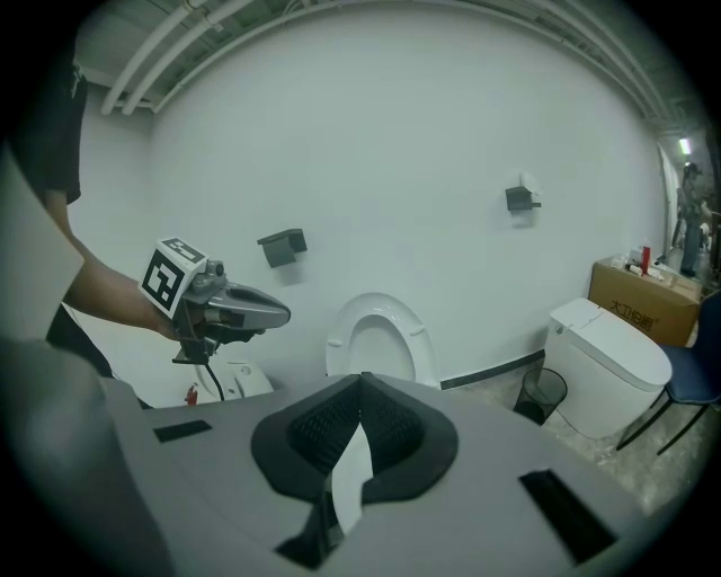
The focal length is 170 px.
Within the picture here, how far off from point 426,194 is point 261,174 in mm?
743

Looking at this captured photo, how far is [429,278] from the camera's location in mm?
730

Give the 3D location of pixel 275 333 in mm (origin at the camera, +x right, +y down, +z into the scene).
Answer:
(-489, 252, 884)

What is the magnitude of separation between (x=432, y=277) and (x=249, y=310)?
28.02 inches

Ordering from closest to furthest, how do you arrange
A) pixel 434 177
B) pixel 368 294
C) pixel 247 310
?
pixel 247 310
pixel 368 294
pixel 434 177

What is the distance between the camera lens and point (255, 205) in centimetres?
68.2

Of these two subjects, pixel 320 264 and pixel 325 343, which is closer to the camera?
pixel 320 264

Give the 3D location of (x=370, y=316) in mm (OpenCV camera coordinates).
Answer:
(25, 86, 519)

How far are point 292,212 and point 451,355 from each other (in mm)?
1086

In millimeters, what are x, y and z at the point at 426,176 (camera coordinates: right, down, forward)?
(265, -461, 600)

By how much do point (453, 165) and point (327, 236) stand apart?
625 mm

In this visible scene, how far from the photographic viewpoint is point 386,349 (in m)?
0.524

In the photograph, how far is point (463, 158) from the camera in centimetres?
55.5

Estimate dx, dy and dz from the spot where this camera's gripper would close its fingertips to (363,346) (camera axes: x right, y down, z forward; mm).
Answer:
(12, 136, 427)

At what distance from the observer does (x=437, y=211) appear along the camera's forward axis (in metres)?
0.639

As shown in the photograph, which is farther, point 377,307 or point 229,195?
point 229,195

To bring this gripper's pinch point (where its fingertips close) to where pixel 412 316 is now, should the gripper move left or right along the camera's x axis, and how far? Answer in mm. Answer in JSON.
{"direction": "right", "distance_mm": 163}

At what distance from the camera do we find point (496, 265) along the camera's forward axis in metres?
0.680

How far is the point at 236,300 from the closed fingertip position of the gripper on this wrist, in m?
0.170

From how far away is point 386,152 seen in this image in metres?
0.582

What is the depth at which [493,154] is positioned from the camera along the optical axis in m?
0.527

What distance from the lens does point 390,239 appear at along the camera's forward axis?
0.693 metres

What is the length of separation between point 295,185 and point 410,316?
2.315 ft

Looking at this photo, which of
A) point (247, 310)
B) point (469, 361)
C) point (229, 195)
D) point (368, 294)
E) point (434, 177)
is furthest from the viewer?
point (469, 361)

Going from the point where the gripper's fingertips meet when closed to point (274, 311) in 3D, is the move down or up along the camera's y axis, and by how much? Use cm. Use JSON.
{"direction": "up", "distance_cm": 2.5}

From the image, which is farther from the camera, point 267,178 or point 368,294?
point 267,178

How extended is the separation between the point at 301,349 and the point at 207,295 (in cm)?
82.8
